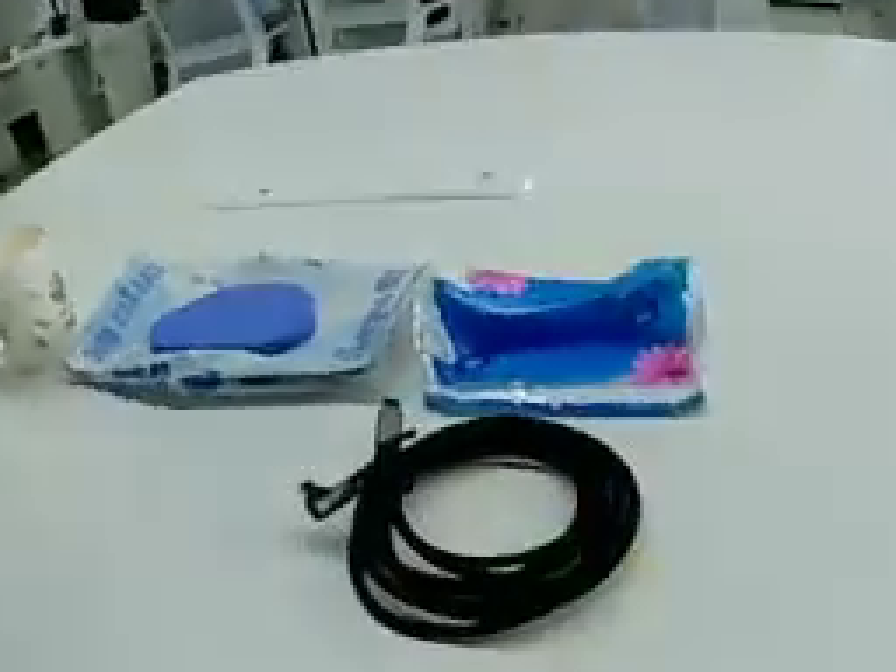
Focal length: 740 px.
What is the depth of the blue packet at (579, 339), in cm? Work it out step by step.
Physical span ≈ 13.3 cm
Endpoints: (425, 346), (701, 335)
Span in the image = √((701 - 425)² + (346 - 335)²) = 276 px
Distance from the camera = focal length × physical span / span in the image = 740 × 13.3 / 276 = 35.7 cm
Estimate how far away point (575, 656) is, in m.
0.228
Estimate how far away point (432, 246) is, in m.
0.480
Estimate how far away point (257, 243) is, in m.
0.541
